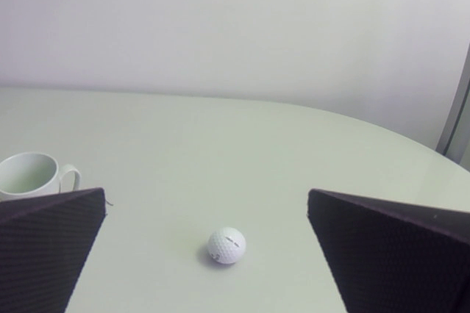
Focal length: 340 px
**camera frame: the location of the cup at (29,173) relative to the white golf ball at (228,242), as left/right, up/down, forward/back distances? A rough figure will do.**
24 centimetres to the left, 7 centimetres up and 1 centimetre forward.

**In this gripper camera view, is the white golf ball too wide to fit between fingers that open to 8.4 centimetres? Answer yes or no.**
No.

